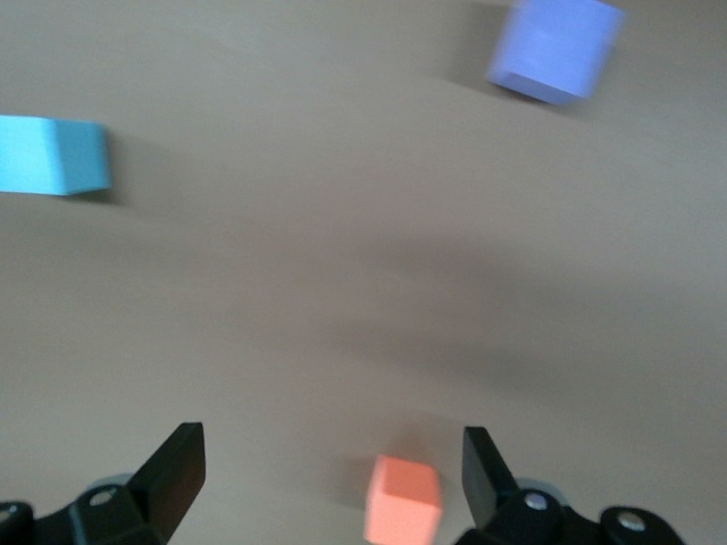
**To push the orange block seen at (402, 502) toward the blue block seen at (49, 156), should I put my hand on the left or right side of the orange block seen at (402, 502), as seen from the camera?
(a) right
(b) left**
a

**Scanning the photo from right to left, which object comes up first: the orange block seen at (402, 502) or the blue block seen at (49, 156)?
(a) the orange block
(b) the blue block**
a

